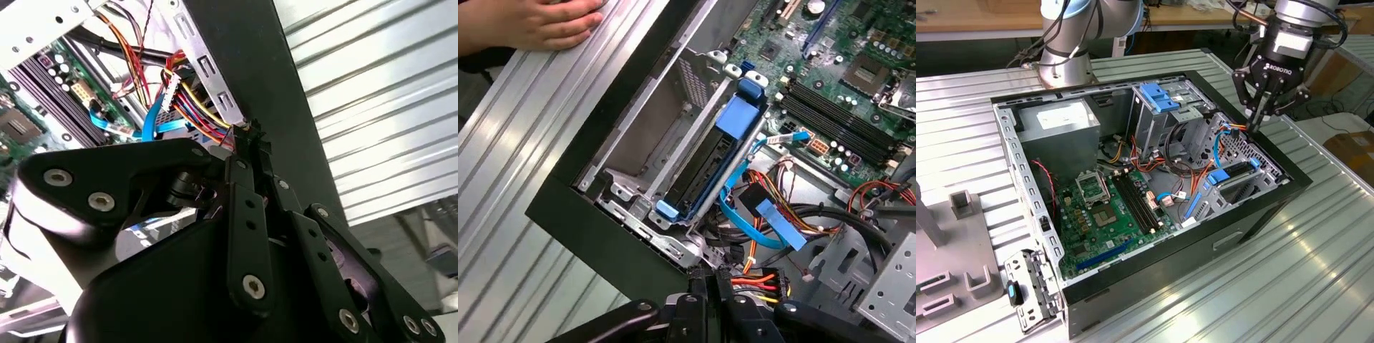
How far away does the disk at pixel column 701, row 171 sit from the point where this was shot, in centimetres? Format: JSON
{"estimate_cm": 20.8}
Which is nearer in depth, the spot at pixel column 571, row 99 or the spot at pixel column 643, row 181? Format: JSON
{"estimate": "spot at pixel column 643, row 181"}
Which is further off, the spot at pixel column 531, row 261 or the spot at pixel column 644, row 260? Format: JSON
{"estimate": "spot at pixel column 531, row 261"}
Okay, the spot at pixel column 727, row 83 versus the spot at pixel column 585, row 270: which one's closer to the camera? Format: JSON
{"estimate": "spot at pixel column 727, row 83"}
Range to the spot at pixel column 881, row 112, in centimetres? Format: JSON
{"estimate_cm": 32.6}
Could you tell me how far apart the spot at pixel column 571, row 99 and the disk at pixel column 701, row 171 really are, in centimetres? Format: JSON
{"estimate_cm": 28.1}
